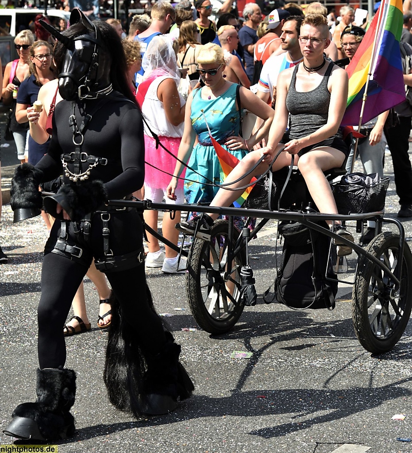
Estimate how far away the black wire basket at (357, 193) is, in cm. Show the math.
Endpoints: (331, 186), (388, 186)
True size ~ 37.0 cm
Size in the image = 388 - 331 = 57 px
Focal length ~ 1440 px
Depth = focal length * true size / size in the image = 1440 * 37.0 / 57 = 934.7 cm
